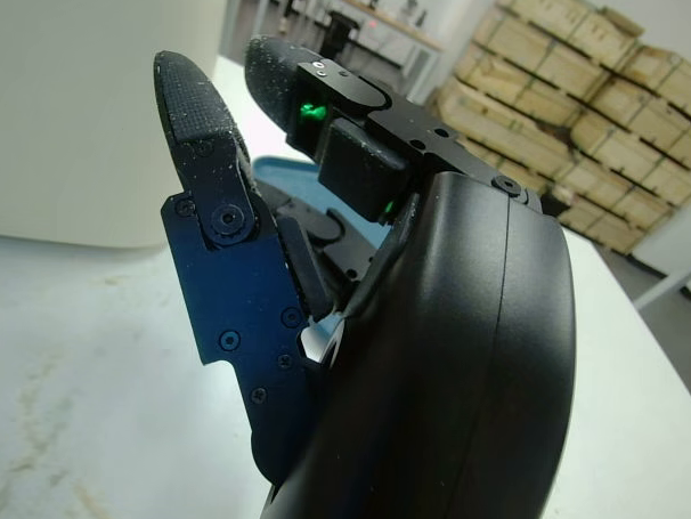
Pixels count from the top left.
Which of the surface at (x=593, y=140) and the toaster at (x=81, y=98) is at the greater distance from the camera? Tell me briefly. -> The more distant is the surface at (x=593, y=140).
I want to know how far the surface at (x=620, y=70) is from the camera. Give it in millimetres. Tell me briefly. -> I'd say 2483 mm.
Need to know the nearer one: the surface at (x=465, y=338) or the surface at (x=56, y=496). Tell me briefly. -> Pretty sure it's the surface at (x=465, y=338).
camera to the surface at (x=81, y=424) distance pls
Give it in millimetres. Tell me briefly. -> About 147 mm from the camera.
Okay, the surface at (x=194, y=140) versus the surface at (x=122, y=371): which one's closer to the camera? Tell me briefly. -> The surface at (x=194, y=140), I think.
